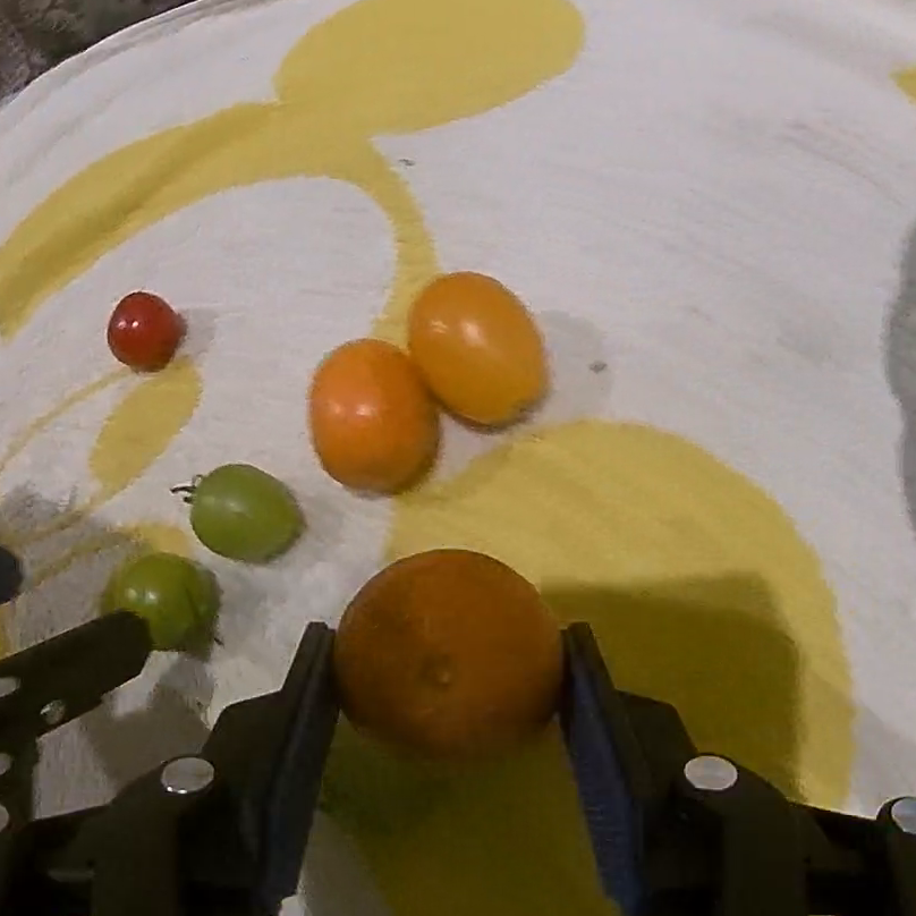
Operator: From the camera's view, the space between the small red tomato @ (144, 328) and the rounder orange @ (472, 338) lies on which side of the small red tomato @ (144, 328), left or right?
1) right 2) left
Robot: 1
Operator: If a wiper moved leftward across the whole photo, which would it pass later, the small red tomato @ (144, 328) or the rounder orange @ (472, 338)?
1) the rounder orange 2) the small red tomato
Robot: 2
